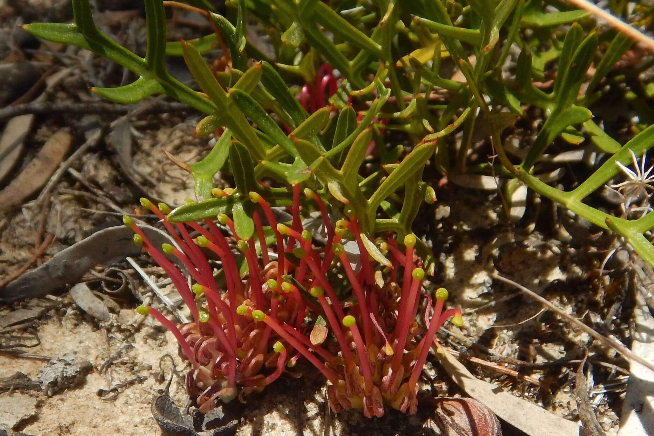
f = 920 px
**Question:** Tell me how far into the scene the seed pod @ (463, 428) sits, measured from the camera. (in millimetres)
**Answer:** about 196 mm

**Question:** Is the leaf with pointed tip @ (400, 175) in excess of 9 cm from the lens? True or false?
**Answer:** true

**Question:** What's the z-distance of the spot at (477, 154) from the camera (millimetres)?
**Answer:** about 239 mm

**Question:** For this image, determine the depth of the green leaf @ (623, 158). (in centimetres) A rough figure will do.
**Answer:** about 20 cm

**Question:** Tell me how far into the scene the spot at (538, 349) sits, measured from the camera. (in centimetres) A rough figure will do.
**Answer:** about 22 cm

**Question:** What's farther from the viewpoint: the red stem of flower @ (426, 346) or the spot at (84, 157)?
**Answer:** the spot at (84, 157)

